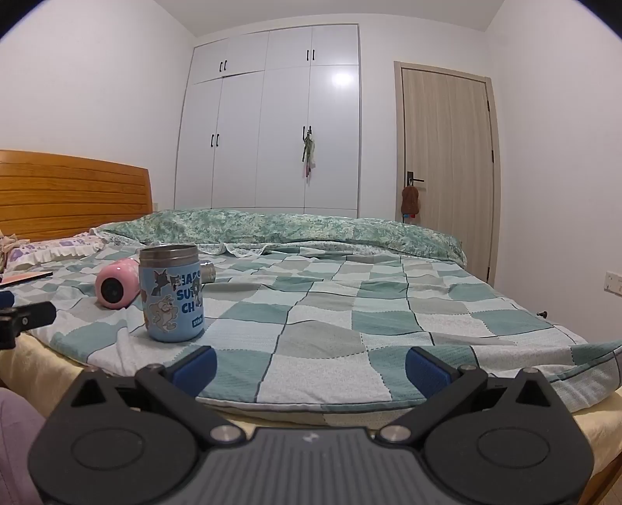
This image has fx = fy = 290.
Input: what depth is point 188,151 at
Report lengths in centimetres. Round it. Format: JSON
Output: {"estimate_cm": 245}
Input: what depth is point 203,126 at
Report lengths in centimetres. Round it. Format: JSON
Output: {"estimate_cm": 238}
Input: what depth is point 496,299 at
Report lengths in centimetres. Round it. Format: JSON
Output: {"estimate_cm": 50}
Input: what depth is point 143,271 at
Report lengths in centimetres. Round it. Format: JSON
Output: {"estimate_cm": 31}
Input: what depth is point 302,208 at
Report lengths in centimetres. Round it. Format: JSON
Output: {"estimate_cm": 237}
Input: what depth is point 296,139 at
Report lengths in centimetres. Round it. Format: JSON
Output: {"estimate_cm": 227}
